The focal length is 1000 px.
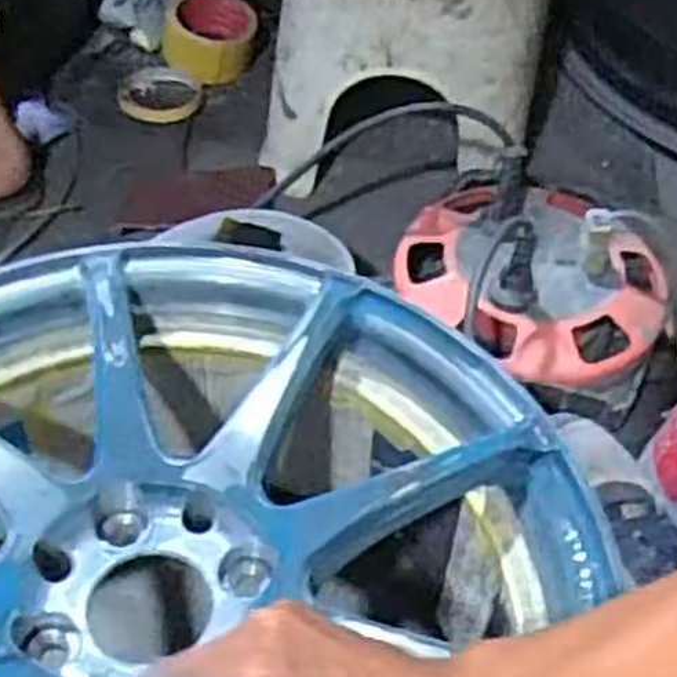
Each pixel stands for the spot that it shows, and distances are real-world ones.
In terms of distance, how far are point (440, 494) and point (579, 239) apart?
33.5 centimetres

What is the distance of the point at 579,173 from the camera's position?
0.987 m

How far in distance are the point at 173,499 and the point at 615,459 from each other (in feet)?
1.080

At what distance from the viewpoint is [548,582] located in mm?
497

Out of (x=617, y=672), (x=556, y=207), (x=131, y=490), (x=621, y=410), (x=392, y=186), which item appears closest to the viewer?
(x=617, y=672)

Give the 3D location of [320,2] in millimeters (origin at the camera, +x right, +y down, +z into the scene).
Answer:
(-14, -258, 770)

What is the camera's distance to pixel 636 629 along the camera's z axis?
356mm

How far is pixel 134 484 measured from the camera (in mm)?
507

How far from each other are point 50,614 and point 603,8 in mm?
835

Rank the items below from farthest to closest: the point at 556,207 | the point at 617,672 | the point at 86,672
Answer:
the point at 556,207, the point at 86,672, the point at 617,672

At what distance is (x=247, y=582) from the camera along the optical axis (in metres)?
0.509

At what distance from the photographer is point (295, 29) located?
79.3 cm

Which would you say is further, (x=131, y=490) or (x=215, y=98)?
(x=215, y=98)

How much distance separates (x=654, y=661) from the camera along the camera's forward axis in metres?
0.344

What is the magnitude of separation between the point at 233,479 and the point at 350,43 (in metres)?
0.422

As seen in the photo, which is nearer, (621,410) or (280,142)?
(621,410)

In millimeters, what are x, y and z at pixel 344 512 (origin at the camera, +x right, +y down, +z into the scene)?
(2, 85, 492)

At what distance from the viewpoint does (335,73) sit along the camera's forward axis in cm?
81.4

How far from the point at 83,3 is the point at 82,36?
3.7cm

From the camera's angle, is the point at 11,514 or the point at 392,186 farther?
the point at 392,186

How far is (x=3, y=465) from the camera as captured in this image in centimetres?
48.9

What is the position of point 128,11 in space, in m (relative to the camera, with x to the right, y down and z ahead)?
(-0.211, -0.329, 1.000)

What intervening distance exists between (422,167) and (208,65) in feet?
0.744
